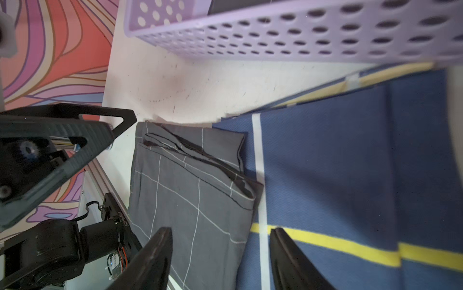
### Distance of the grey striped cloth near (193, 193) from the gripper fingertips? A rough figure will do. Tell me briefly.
That's about 132 millimeters.

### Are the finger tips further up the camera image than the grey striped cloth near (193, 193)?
No.

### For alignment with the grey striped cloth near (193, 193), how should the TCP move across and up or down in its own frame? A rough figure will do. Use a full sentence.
Move the gripper 43 millimeters to the left and 65 millimeters down.

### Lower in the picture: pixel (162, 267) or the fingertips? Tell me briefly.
In the picture, pixel (162, 267) appears lower than the fingertips.

